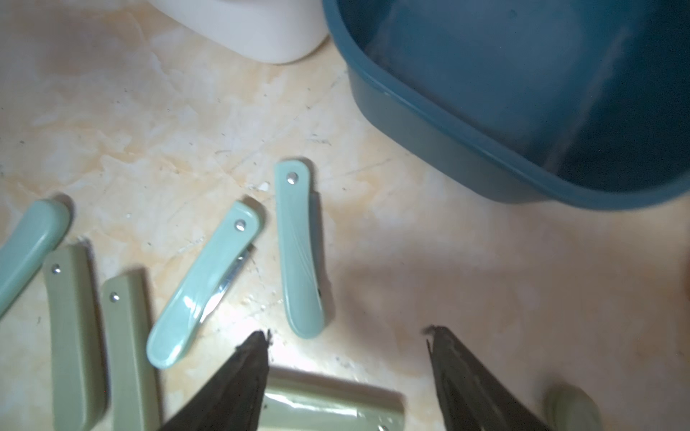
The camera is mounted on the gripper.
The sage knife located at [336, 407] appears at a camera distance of fourteen centimetres.
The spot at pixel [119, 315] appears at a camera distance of fourteen centimetres.
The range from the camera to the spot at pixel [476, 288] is fourteen centimetres.
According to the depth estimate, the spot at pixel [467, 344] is fourteen centimetres from the camera.
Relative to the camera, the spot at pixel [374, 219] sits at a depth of fifteen centimetres.
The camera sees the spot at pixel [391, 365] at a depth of fourteen centimetres.
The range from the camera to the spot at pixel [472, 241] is fifteen centimetres.
